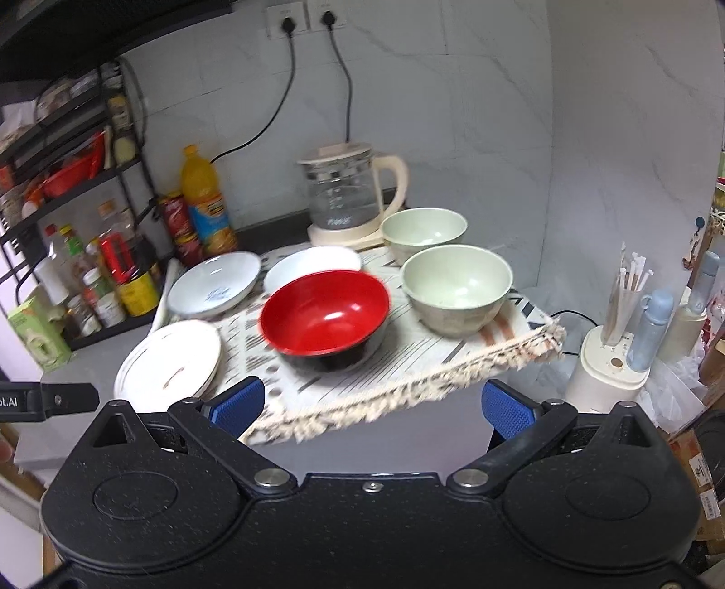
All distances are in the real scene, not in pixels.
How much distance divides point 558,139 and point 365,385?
964 mm

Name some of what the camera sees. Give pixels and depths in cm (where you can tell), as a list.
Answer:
- orange juice bottle (206, 200): 60.3 cm
- patterned fringed mat (408, 354): 43.0 cm
- glass kettle (347, 195)
- red-and-black bowl (324, 313): 47.3 cm
- chopstick holder (618, 321): 62.9 cm

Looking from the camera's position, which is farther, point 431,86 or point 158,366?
point 431,86

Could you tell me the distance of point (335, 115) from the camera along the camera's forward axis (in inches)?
26.53

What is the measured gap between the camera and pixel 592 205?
32.67 inches

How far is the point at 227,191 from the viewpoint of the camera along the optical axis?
2.259 feet

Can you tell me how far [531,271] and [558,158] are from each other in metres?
0.442

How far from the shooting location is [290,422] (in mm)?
384

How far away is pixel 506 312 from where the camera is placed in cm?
46.2

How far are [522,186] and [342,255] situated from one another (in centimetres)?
68.4

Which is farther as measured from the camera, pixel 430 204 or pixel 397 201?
pixel 430 204

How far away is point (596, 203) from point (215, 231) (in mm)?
1015

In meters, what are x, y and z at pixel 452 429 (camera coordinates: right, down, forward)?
(0.141, 0.229, 0.550)

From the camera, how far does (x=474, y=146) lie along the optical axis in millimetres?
822

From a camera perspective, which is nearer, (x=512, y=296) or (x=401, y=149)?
(x=512, y=296)

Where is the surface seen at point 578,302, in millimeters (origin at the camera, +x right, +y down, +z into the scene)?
(713, 12, 1010)

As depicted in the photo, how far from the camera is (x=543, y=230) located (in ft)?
3.535

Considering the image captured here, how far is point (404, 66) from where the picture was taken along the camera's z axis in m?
0.650
